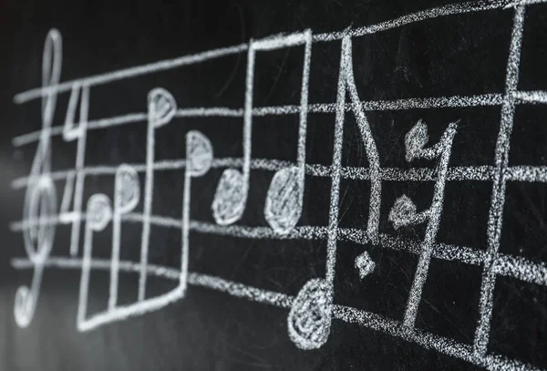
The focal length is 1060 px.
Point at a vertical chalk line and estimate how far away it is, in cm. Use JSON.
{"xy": [498, 186], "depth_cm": 62.5}
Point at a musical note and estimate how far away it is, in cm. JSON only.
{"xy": [333, 227], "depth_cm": 74.0}
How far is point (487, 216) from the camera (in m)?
0.63
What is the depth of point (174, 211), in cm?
90.0
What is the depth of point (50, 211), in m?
1.10
